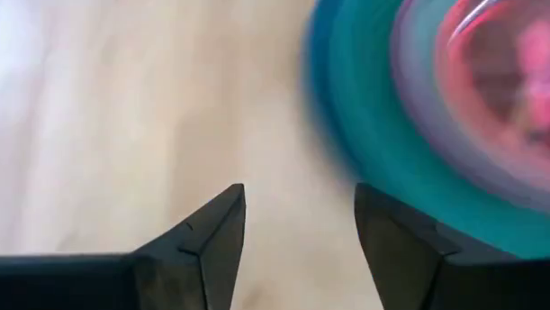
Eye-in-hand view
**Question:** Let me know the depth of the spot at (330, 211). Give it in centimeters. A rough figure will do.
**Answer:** Roughly 18 centimeters from the viewpoint.

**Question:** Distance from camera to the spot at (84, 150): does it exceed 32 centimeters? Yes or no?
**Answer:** no

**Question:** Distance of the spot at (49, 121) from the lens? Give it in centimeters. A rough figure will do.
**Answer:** Roughly 19 centimeters from the viewpoint.

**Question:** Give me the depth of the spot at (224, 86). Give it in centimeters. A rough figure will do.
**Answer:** 20 centimeters from the camera.

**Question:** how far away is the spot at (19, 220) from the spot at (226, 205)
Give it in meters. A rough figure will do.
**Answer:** It's about 0.16 meters.

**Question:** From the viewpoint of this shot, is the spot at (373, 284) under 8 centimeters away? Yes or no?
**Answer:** no

